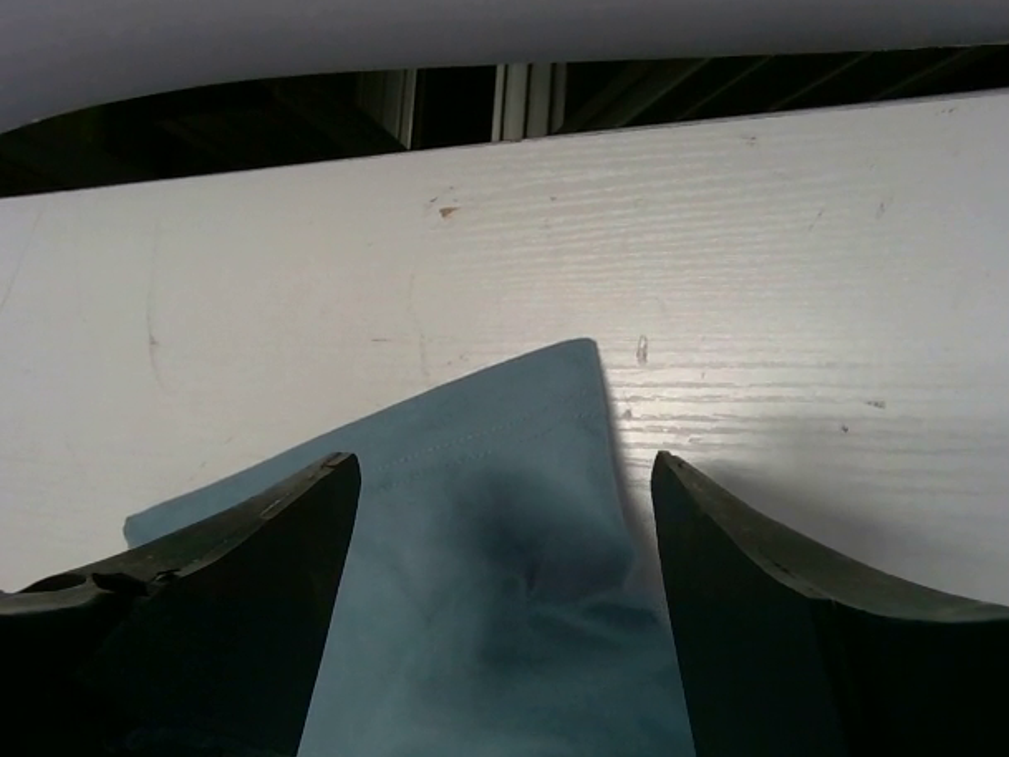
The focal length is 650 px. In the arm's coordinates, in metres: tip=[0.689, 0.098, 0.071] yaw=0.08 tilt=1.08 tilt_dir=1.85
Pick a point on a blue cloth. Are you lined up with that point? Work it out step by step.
Blue cloth: pixel (494, 661)
Going straight down, the gripper lands at: (557, 477)
Gap right in the picture ~ -0.021 m
Gap up in the picture ~ -0.053 m
Picture right, in the arm's axes = (cos(yaw), sin(yaw)) = (cos(0.08), sin(0.08)) = (0.997, 0.080)
Picture up, in the arm's axes = (-sin(yaw), cos(yaw)) = (-0.080, 0.997)
Move = gap right * picture right + gap up * picture up = -0.021 * (0.997, 0.080) + (-0.053) * (-0.080, 0.997) = (-0.017, -0.055) m
Goal = tip + move = (0.689, 0.098) + (-0.017, -0.055) = (0.672, 0.043) m
Length of the move = sqrt((-0.017)**2 + (-0.055)**2) = 0.058 m
Lined up (within 0.02 m)? 0.058 >= 0.02, so no
